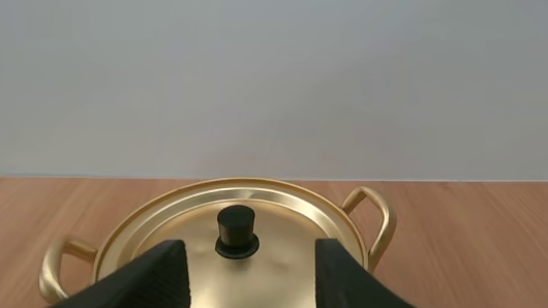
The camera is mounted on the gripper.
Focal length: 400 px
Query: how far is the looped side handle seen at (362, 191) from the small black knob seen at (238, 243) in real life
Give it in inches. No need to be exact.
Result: Approximately 4 in
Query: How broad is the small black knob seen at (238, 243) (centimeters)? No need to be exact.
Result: Approximately 2 cm
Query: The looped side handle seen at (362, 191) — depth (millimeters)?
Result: Approximately 284 mm
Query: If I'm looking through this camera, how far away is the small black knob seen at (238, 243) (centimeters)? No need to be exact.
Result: Approximately 24 cm
